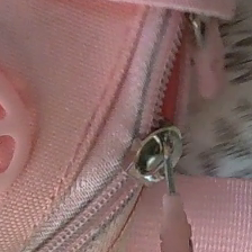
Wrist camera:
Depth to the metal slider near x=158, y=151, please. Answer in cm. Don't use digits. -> ten centimetres
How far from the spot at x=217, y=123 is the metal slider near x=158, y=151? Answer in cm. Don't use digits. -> four centimetres
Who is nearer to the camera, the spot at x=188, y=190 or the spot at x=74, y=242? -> the spot at x=74, y=242
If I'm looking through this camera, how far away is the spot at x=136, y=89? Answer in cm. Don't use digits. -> ten centimetres
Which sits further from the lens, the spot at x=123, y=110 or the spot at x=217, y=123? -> the spot at x=217, y=123
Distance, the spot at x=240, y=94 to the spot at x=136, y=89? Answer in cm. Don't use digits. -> five centimetres
